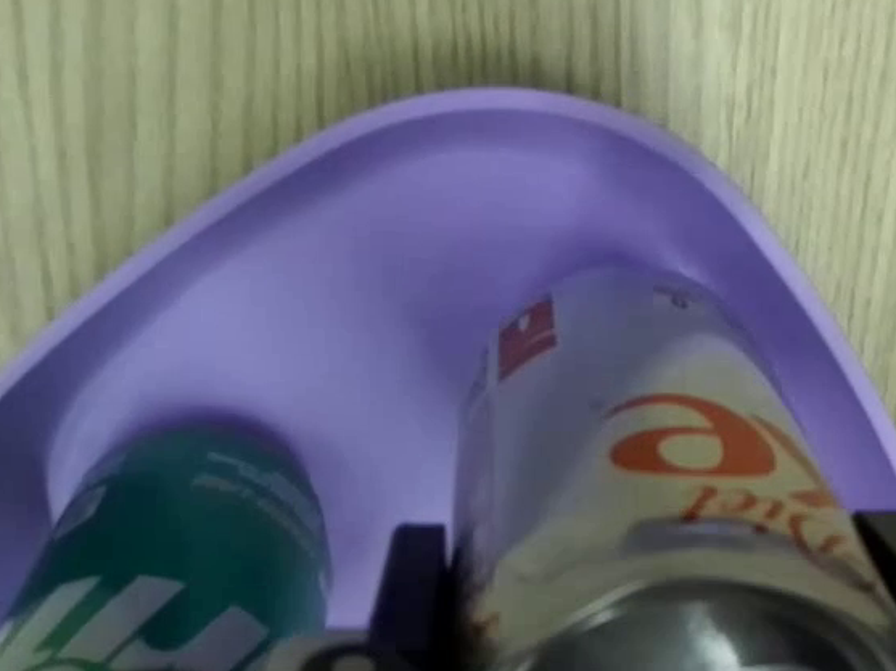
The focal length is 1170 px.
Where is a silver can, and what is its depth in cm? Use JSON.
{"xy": [689, 636], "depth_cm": 12.8}
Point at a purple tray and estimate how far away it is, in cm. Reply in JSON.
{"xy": [303, 311], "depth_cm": 23.7}
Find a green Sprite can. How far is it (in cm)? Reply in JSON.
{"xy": [174, 584], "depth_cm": 19.0}
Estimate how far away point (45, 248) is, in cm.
23.2
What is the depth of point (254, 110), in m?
0.222
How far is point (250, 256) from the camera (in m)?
0.231
